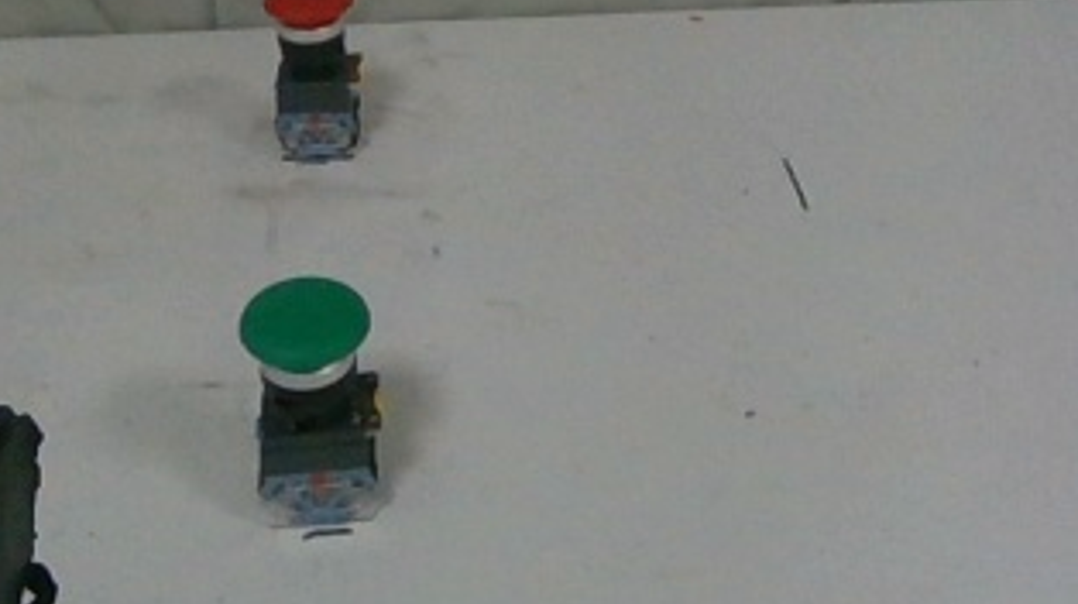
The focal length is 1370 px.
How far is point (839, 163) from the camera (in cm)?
59.8
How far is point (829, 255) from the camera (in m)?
0.543
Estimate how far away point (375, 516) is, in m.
0.432
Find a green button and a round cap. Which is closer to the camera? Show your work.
Green button: at (303, 327), depth ~ 39.3 cm
Round cap: at (310, 1), depth ~ 58.1 cm
Compare the depths: 39.3 < 58.1
Answer: green button
